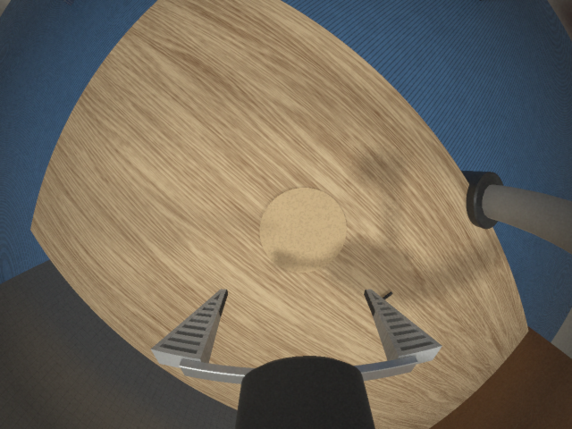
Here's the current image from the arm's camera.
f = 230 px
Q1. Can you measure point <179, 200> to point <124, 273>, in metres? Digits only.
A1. 0.150

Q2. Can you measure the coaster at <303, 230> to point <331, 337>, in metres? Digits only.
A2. 0.173

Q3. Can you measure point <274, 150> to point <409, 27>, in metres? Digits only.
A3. 1.184

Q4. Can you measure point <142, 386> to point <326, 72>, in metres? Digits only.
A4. 0.681

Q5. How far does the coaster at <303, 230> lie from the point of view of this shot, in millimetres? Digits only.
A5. 269

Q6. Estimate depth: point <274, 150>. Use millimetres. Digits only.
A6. 256

